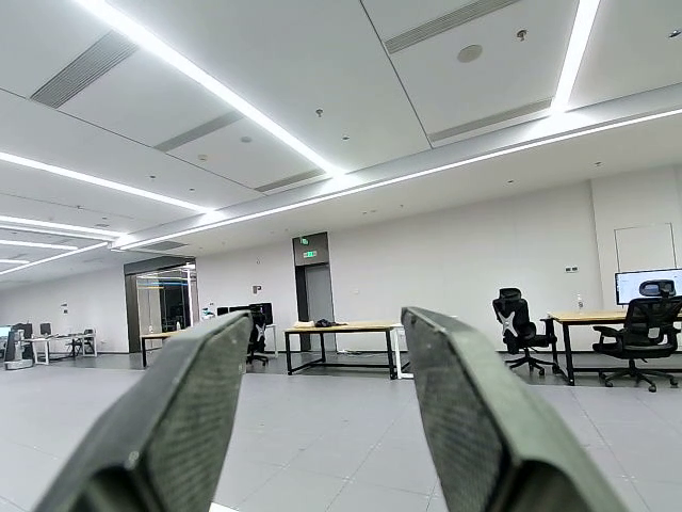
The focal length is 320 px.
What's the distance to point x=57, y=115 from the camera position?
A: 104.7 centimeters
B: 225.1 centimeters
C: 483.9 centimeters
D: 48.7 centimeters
B
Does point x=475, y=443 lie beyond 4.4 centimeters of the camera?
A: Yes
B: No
A
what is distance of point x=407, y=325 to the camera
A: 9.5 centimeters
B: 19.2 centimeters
A
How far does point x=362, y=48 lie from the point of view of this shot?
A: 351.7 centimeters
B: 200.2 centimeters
B
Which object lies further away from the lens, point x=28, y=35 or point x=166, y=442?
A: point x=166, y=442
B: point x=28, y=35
B
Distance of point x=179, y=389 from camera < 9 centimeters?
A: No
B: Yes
B
